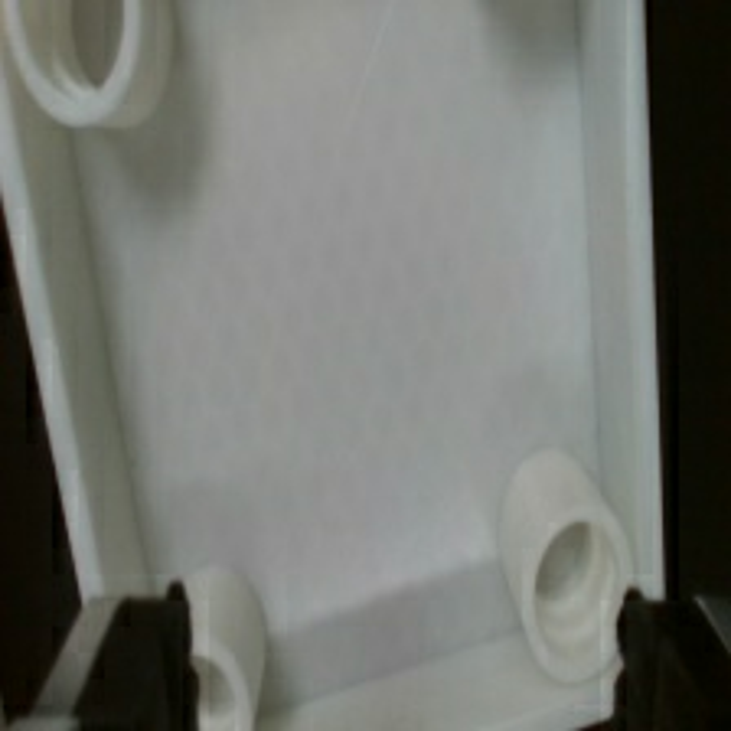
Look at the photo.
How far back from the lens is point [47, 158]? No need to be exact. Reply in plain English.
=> In this image, the depth of point [47, 158] is roughly 0.14 m.
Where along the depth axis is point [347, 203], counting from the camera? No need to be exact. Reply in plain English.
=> The camera is separated from point [347, 203] by 0.16 m.
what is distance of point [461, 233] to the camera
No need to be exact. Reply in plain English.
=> The estimated depth of point [461, 233] from the camera is 0.16 m.
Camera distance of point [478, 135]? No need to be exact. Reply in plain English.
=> In camera coordinates, point [478, 135] has a depth of 0.16 m.
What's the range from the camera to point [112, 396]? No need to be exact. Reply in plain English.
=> The z-distance from the camera to point [112, 396] is 0.16 m.
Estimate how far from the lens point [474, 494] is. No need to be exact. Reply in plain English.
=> The z-distance from the camera to point [474, 494] is 0.17 m.
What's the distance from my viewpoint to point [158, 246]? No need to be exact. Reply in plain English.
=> Looking through the camera, point [158, 246] is about 0.16 m away.
